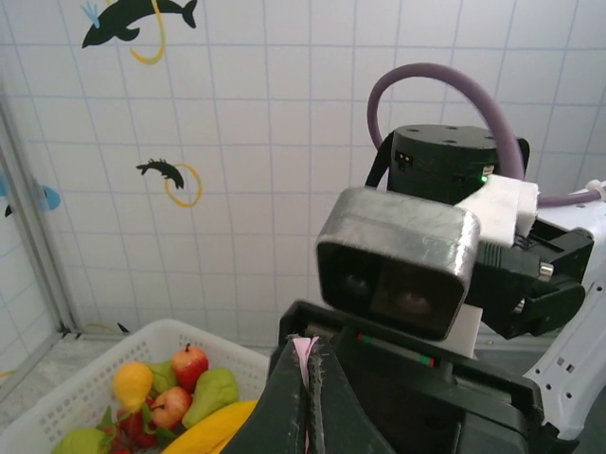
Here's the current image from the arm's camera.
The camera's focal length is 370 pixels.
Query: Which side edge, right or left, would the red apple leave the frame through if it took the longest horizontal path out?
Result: right
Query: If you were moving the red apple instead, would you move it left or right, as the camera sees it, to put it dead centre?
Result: right
